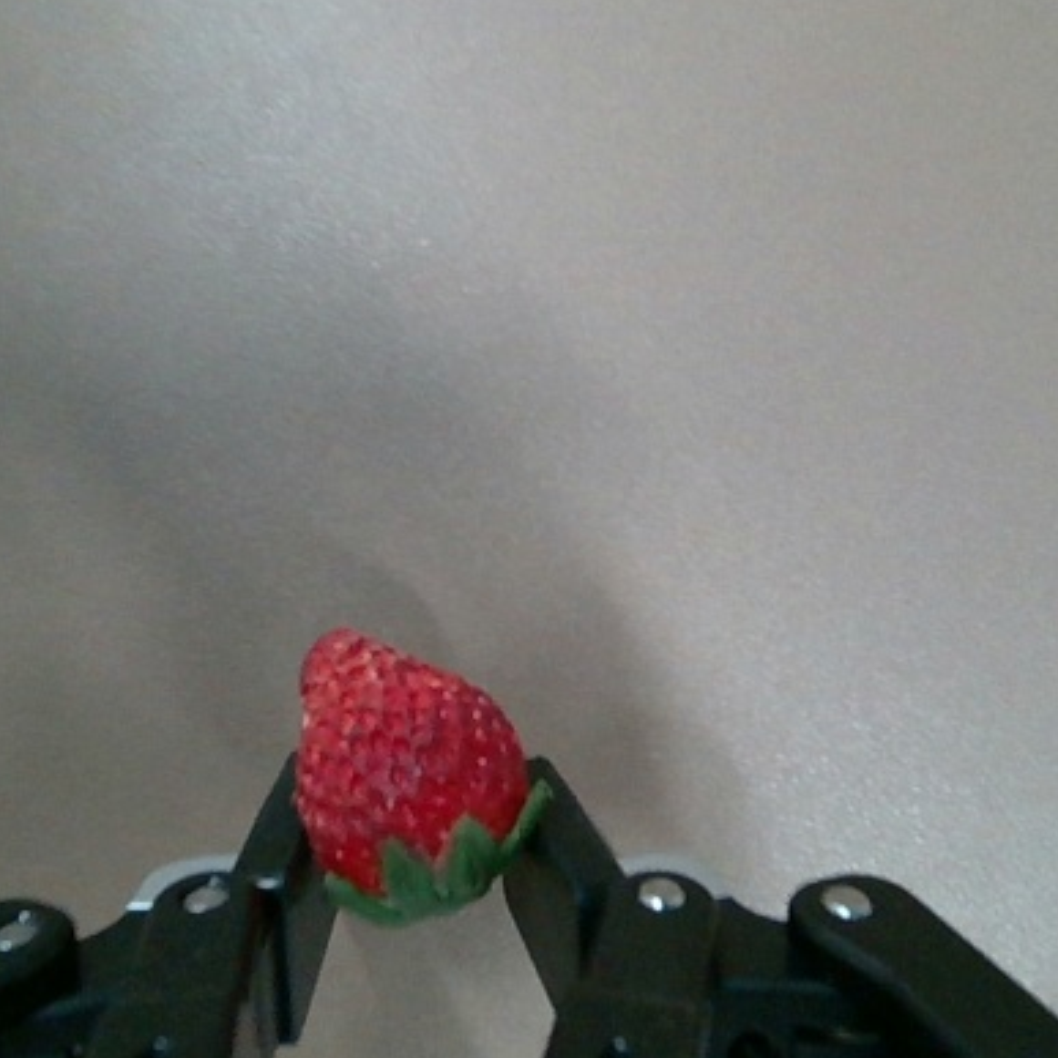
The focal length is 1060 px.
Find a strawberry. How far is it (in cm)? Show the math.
Position in the image: (416, 799)
Edge pixels: (347, 908), (451, 673)
Apparent span = sqrt((451 - 347)^2 + (908 - 673)^2) = 257 px
Physical span: about 3.1 cm
Distance from the camera = focal length * physical span / apparent span = 1060 * 3.1 / 257 = 12.8 cm
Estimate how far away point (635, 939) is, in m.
0.11
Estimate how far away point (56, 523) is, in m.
0.18
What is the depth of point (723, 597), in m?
0.17
